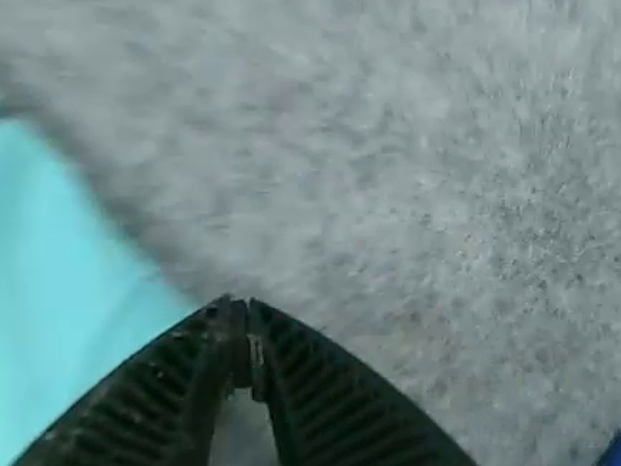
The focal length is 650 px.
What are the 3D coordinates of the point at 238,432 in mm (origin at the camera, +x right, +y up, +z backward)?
(-18, -51, -167)

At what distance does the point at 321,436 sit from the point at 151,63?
10.0 cm

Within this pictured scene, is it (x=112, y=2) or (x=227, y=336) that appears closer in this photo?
(x=227, y=336)

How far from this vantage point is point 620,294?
0.636 ft

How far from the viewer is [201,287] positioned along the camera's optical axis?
0.162 metres

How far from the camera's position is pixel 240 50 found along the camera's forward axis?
16.0cm

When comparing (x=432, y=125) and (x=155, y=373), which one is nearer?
(x=155, y=373)

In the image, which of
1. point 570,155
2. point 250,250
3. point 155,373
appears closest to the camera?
point 155,373

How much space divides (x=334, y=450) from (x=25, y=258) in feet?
0.283

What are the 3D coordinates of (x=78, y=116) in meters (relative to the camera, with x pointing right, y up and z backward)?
(-0.054, 0.027, -0.151)

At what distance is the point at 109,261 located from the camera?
14.9 centimetres

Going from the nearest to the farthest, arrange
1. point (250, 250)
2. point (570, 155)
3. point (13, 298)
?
point (13, 298) → point (250, 250) → point (570, 155)

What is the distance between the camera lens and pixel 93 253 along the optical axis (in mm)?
148

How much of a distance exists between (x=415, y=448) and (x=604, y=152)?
0.427 ft

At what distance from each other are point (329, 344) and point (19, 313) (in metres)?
0.070

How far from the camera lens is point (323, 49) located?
16.5 cm

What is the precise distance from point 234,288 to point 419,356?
0.054 metres

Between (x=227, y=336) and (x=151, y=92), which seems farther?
(x=151, y=92)

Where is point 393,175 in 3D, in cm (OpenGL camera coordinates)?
(2.2, 1.5, -17.3)

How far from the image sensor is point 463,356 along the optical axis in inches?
7.17

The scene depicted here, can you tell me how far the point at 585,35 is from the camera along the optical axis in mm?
185

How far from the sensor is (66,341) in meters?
0.142

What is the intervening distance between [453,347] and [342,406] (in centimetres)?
8.6
